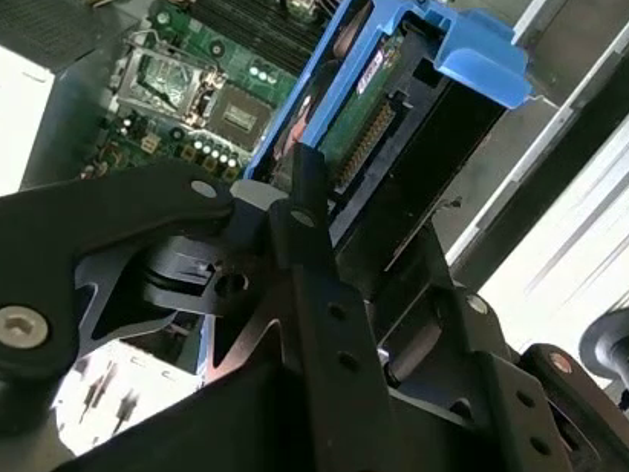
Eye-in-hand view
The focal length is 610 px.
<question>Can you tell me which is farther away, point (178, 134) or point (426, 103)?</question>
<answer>point (178, 134)</answer>
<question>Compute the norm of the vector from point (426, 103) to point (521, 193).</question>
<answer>20.4 centimetres</answer>
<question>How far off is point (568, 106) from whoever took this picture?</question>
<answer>30.0 centimetres</answer>
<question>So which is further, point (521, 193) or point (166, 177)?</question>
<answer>point (521, 193)</answer>
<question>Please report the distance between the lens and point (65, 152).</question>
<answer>41.0 centimetres</answer>
